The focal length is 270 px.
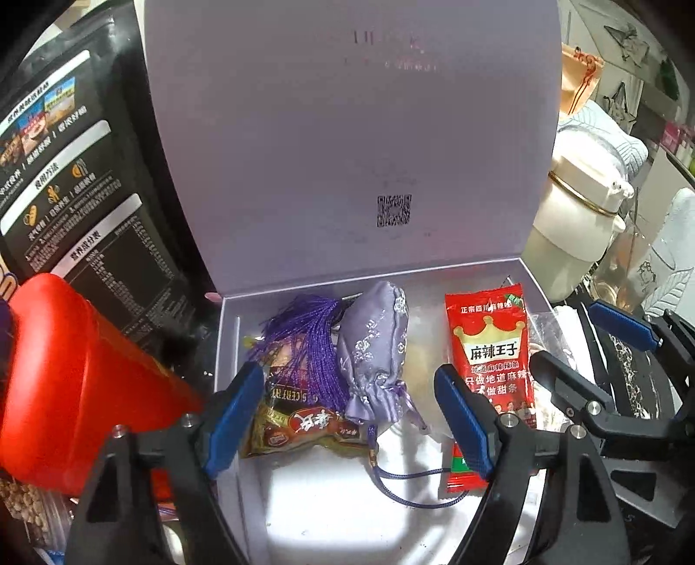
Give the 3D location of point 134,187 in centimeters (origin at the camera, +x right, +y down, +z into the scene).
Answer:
(-12.0, -6.0, 10.6)

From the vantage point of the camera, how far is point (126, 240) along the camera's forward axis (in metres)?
0.126

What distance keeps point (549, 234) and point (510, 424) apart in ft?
0.470

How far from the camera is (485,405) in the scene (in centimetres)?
7.8

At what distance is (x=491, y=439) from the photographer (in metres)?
0.063

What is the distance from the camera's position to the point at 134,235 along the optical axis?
5.39 inches

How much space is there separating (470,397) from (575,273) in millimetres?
169

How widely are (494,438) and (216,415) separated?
8.7cm

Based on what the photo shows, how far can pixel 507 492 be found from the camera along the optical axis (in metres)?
0.043

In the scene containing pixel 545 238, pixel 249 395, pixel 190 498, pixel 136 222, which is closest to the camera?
pixel 190 498

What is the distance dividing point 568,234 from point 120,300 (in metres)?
0.311

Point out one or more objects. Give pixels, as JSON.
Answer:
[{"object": "purple pouch", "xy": [376, 352]}]

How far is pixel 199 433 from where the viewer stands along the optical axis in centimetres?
6.4

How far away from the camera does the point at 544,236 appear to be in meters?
0.145

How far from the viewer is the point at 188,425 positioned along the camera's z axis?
66 mm

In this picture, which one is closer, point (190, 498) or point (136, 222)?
point (190, 498)

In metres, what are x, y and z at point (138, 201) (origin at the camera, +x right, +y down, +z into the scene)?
(-0.121, -0.054, 0.113)

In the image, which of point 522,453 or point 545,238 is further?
point 545,238
